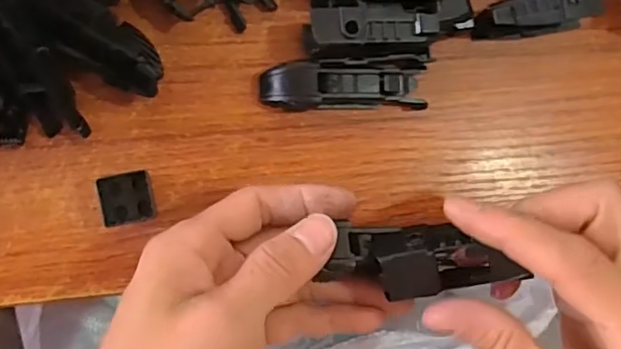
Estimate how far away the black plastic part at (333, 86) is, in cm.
25.1
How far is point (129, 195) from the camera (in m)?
0.228
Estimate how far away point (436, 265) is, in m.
0.201
